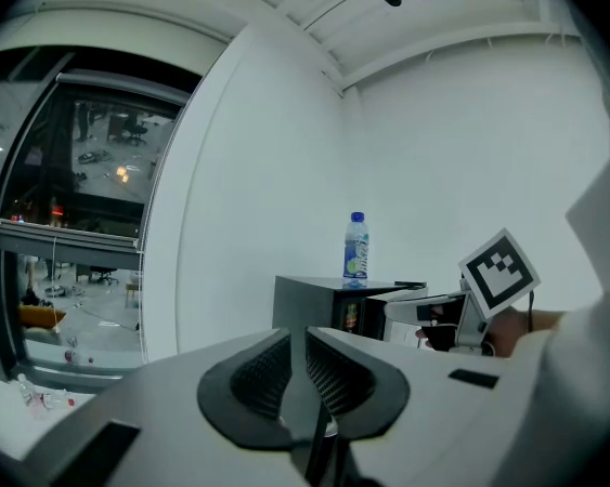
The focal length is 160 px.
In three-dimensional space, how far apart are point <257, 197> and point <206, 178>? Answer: 20.1 cm
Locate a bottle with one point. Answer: <354, 250>
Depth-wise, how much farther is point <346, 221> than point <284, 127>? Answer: 30.4 cm
